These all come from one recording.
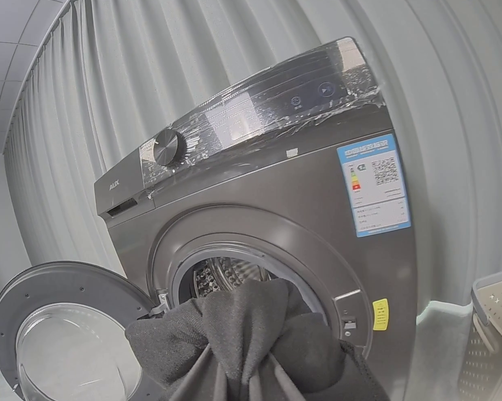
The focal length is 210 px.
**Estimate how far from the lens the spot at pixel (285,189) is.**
around 10.7 inches

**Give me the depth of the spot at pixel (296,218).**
around 10.8 inches

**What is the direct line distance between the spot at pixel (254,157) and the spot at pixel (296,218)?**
around 3.8 inches

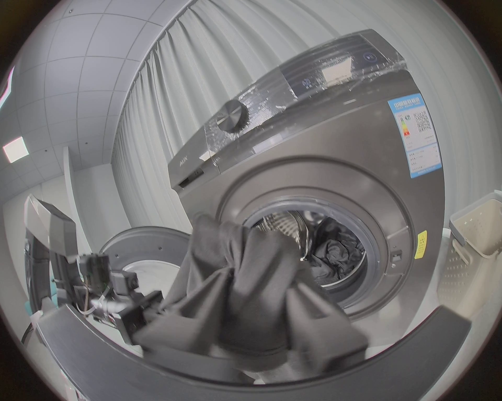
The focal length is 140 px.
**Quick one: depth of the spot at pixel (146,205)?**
around 72.0 inches

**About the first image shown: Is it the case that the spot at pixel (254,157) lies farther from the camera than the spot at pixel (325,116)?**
yes

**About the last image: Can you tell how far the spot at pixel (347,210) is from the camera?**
around 7.5 inches

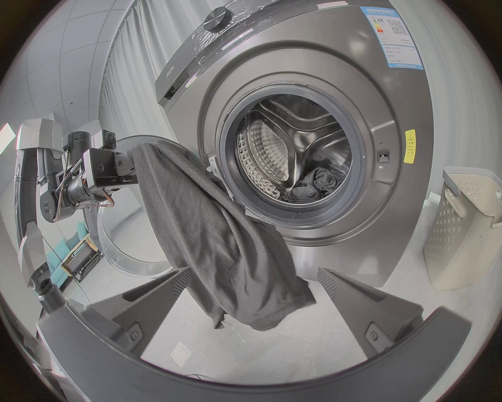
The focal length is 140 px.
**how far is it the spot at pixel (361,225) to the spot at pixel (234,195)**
around 13.3 inches

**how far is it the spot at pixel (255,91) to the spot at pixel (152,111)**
around 56.6 inches

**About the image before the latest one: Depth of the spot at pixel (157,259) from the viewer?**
around 11.2 inches

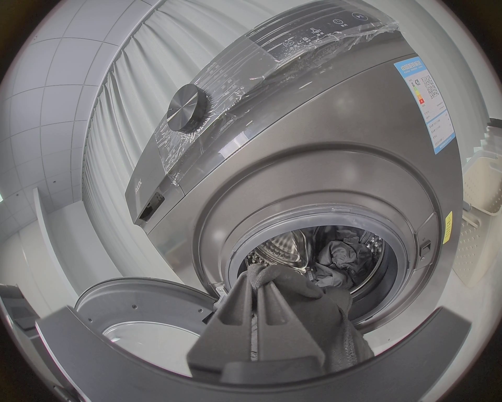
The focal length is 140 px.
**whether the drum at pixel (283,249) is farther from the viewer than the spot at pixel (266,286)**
yes

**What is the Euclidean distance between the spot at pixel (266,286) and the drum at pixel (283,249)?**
around 19.6 inches

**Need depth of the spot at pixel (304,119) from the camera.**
around 4.4 inches

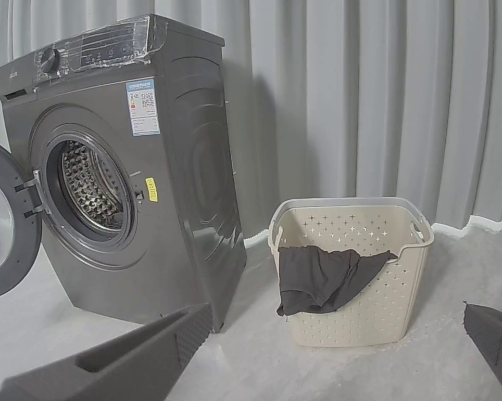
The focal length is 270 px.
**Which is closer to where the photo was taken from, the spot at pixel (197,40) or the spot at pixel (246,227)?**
the spot at pixel (197,40)

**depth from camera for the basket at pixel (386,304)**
around 23.0 inches

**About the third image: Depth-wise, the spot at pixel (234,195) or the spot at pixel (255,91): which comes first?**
the spot at pixel (255,91)

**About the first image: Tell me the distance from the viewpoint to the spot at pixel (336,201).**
around 9.9 inches

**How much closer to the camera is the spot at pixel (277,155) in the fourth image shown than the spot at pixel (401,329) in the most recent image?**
19.2 inches

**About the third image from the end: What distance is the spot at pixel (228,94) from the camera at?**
around 9.4 inches

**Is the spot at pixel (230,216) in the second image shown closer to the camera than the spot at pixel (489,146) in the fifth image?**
yes

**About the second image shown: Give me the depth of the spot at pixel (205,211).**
around 13.8 inches

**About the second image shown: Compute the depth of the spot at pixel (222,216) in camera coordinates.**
around 13.1 inches

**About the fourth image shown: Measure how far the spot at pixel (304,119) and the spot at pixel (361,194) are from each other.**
around 4.1 inches

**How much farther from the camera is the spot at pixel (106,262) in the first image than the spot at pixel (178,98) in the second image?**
16.0 inches

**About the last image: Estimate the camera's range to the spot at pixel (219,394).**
around 25.2 inches

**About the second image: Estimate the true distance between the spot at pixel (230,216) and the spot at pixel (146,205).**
around 87.5 inches

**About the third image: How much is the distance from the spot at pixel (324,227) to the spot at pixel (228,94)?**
around 14.6 inches

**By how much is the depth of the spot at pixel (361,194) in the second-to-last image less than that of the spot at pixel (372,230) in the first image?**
4.4 inches

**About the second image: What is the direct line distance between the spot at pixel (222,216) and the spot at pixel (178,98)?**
around 48.0 inches

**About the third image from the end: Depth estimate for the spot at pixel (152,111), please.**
around 39.5 inches

